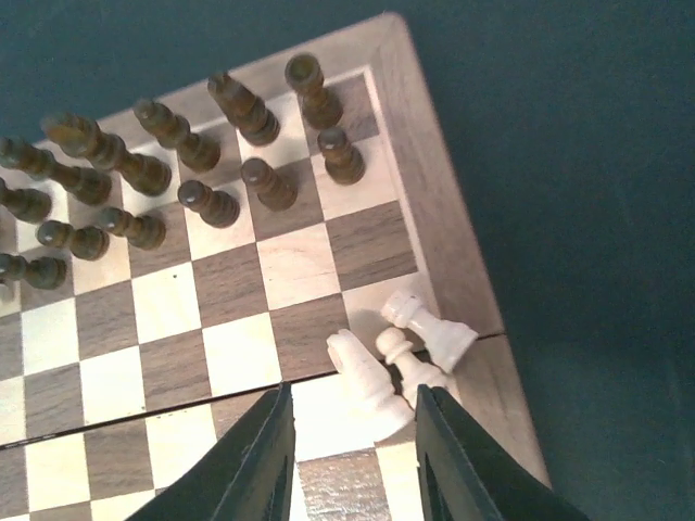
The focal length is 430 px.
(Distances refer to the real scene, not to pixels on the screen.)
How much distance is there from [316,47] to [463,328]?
137 millimetres

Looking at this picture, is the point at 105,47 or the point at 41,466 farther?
the point at 105,47

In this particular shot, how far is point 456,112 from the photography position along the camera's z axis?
7.65 inches

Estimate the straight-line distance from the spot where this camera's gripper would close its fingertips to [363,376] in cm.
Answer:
4.9

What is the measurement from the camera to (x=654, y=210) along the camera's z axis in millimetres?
169

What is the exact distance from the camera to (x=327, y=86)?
7.23 inches

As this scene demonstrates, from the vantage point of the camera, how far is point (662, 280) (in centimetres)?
16.4

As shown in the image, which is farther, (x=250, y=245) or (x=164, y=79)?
(x=164, y=79)

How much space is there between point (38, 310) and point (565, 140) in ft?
0.82

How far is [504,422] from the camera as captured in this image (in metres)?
0.14

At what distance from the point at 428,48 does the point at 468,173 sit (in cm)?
6.7

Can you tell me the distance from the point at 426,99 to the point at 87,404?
193mm

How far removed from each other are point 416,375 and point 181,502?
10.0cm

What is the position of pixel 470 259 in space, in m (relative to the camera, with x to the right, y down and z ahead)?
(0.047, -0.001, 0.157)

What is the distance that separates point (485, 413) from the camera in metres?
0.15

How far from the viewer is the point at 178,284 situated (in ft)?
0.60

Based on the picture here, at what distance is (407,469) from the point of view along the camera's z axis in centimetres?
14.9

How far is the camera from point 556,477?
0.526 ft

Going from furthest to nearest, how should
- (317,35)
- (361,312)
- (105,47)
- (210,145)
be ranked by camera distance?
1. (105,47)
2. (317,35)
3. (210,145)
4. (361,312)

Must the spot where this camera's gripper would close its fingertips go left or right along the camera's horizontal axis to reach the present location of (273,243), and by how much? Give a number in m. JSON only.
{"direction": "left", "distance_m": 0.032}

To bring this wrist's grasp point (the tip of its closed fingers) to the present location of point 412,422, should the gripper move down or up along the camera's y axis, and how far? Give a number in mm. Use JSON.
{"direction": "down", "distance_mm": 24}

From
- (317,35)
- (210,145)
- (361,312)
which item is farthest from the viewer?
(317,35)

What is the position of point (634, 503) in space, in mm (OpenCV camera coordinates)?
(106, 88, 154)

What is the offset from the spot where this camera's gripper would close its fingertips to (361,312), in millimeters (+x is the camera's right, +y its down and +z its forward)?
(4, -14, 67)

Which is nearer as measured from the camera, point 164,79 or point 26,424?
point 26,424

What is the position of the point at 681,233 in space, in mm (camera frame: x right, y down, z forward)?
(133, -11, 165)

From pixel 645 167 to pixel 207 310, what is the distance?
190 mm
